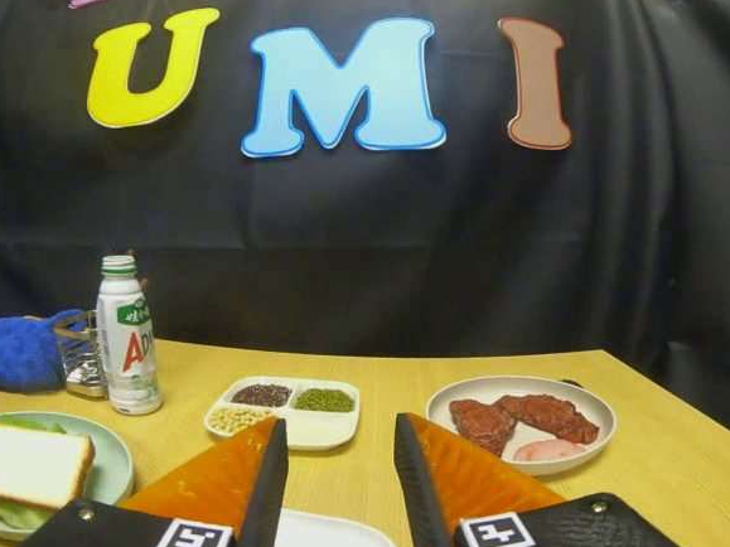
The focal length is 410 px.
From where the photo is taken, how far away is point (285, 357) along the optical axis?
612 mm

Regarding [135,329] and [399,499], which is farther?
[135,329]

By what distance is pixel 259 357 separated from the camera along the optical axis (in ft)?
2.01

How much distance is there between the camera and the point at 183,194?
69.1 centimetres

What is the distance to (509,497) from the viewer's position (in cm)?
8.8

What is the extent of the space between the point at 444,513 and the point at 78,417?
369 mm

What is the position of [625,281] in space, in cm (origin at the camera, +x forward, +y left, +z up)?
(65.2, -48.2, -2.3)

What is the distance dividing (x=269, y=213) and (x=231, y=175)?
0.11 meters

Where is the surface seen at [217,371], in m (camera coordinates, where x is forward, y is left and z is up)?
(0.546, 0.208, -0.162)

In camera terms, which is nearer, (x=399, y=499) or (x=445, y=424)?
(x=399, y=499)

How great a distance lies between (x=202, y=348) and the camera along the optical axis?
627 millimetres

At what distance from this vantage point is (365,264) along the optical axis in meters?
0.68

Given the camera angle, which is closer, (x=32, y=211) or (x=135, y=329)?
(x=135, y=329)

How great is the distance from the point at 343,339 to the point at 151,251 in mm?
403

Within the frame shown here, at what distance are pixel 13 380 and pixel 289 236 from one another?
50.4 cm

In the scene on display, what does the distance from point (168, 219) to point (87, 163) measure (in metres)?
0.27

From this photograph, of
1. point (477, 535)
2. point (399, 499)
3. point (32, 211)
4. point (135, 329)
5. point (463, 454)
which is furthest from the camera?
point (32, 211)

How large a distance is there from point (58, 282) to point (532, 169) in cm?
99.3

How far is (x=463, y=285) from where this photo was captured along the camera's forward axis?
68.2cm

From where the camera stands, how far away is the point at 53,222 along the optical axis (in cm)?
71.3

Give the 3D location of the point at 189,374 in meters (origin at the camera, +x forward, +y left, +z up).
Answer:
(0.526, 0.243, -0.166)

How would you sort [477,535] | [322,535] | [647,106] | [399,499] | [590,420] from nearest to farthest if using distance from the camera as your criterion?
[477,535]
[322,535]
[399,499]
[590,420]
[647,106]

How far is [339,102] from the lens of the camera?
2.121ft
